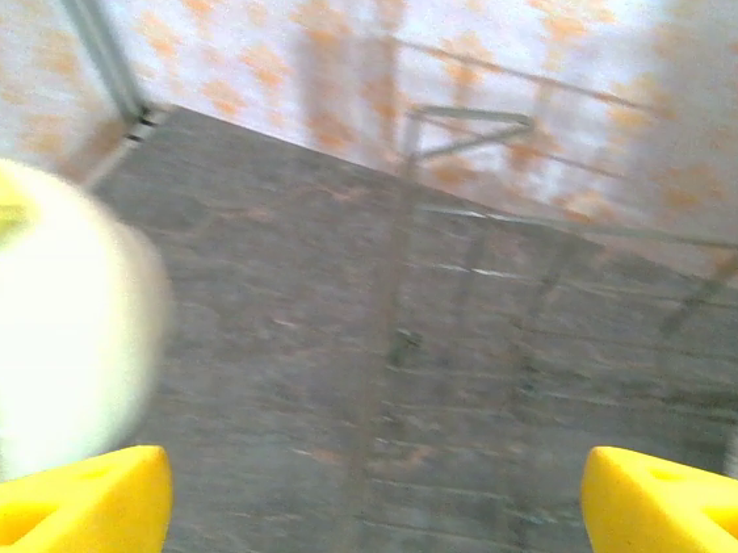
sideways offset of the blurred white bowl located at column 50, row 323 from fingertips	left 83 mm
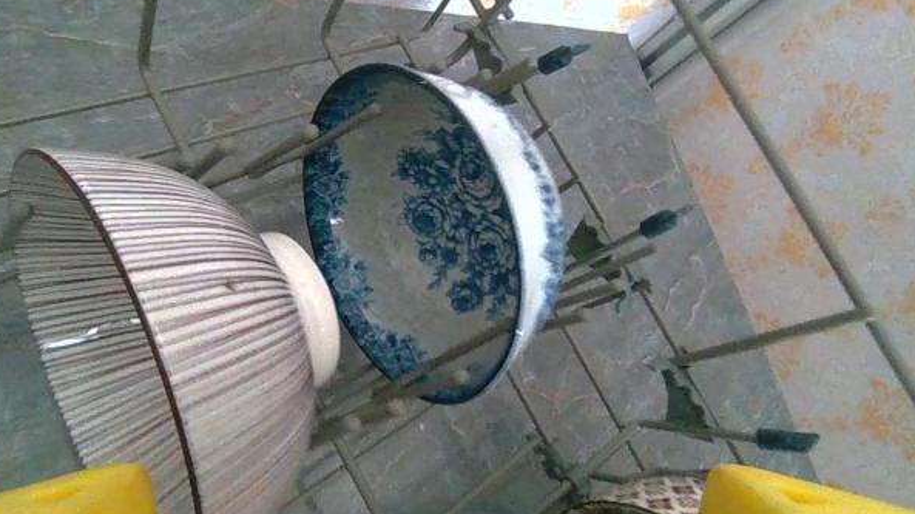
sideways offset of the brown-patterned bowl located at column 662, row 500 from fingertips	right 81 mm
